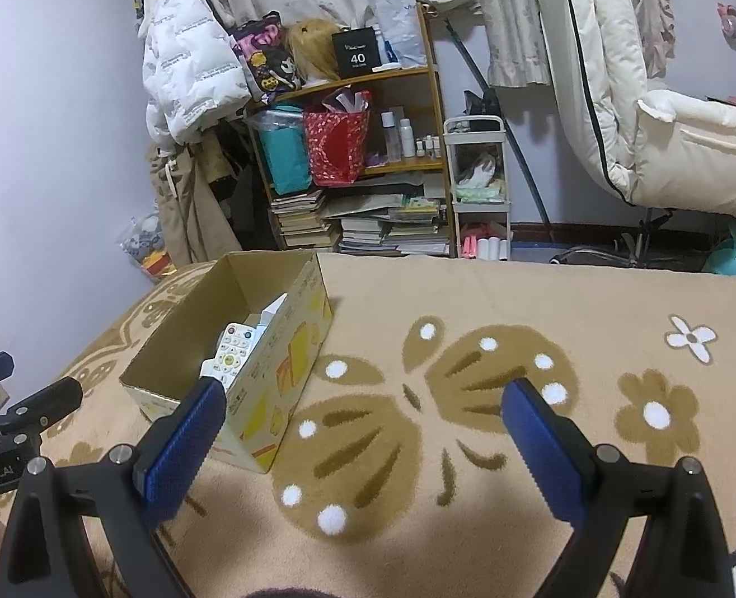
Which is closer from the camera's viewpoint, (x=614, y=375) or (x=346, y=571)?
(x=346, y=571)

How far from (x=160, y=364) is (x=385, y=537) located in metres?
0.290

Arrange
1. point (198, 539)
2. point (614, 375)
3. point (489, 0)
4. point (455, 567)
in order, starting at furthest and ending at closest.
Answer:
1. point (489, 0)
2. point (614, 375)
3. point (198, 539)
4. point (455, 567)

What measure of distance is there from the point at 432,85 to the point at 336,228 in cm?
64.9

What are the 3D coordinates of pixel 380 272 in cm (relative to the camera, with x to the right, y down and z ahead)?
(2.1, -4.3, 56.2)

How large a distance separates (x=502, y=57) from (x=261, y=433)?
1.224 metres

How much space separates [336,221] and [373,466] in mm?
1128

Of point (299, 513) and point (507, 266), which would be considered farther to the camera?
point (507, 266)

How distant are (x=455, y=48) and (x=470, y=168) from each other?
0.484 meters

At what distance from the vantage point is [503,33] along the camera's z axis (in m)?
0.821

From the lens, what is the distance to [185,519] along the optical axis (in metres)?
0.252

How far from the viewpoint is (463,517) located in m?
0.233

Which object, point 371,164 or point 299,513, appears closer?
point 299,513

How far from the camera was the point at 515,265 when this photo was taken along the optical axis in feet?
1.693

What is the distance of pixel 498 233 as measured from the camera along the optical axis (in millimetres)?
1205

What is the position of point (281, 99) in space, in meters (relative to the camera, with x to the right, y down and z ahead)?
(-0.298, -0.687, 1.025)

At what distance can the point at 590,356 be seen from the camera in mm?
328

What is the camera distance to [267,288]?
18.52 inches

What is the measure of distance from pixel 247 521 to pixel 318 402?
152 mm

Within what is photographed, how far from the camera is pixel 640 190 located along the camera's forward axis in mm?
545

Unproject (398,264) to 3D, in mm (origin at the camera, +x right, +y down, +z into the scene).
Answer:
(51, -59, 578)

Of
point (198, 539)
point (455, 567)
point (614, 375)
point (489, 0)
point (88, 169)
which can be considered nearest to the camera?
point (455, 567)

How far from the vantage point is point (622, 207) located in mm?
1117
